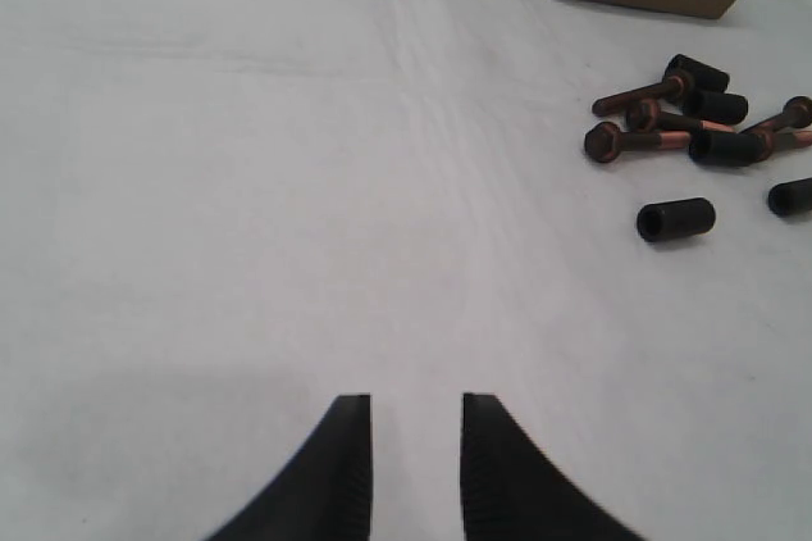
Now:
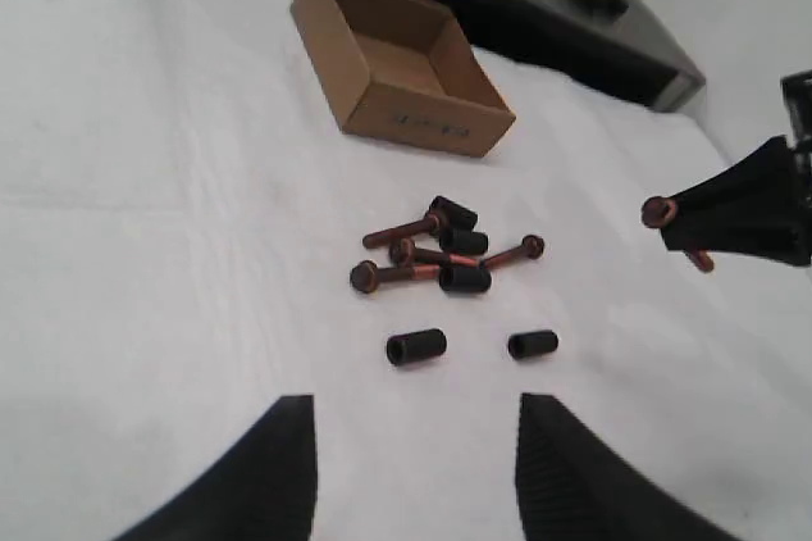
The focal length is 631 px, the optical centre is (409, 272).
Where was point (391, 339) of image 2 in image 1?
[645, 209]
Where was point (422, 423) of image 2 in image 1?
[693, 307]
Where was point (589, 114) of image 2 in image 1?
out of view
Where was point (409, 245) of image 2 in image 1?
[652, 107]
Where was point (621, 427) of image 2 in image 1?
out of view
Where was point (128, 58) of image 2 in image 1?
out of view
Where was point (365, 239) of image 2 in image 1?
[596, 104]
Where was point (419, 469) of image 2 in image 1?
[698, 358]
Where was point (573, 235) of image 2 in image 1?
out of view
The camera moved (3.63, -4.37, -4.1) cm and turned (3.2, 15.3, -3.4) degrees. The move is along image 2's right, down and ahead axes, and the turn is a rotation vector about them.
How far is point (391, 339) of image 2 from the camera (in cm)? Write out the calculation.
Same point in image 1: (645, 209)
Lens distortion: small
Corrected for the turn = (645, 209) rotated by (-3.2, -15.3, 3.4) degrees = (468, 256)
Disparity in y = 256 - 339 = -83 px
Pixels from centre = 256 - 272 = -16 px
Depth = (focal length * move down - pixels from centre * move ahead) / disparity = (631 * (-4.37) - (-16) * (-4.1)) / (-83) = (-2757.47 - 65.6) / (-83) = -2823.07 / (-83) = 34.0 cm
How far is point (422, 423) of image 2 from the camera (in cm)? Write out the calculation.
Same point in image 1: (693, 307)
Lens distortion: small
Corrected for the turn = (693, 307) rotated by (-3.2, -15.3, 3.4) degrees = (506, 349)
Disparity in x = 506 - 422 = 84 px
Pixels from centre = 506 - 409 = 97 px
Depth = (focal length * move right - pixels from centre * move ahead) / disparity = (631 * 3.63 - 97 * (-4.1)) / 84 = (2290.53 - (-397.7)) / 84 = 2688.23 / 84 = 32.0 cm
